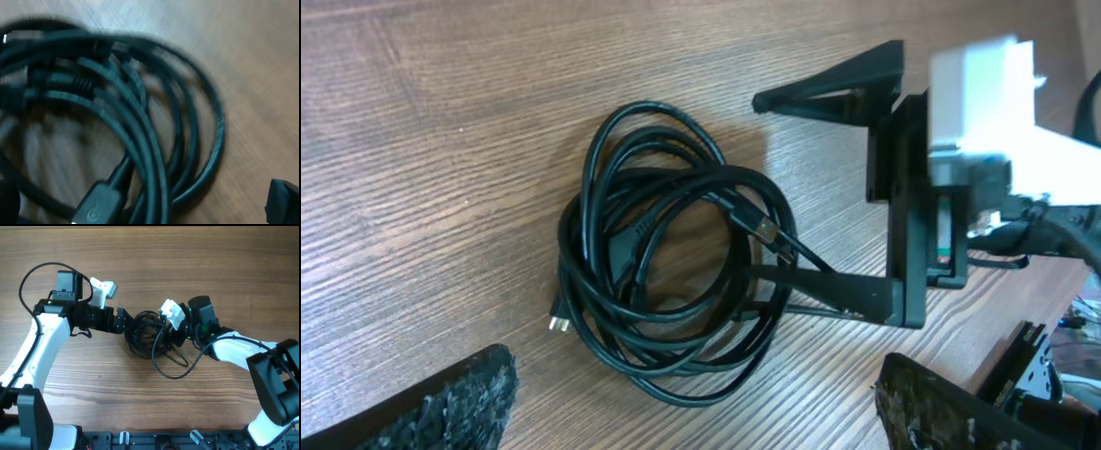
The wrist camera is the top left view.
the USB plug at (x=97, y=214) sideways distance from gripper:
0.02 meters to the left.
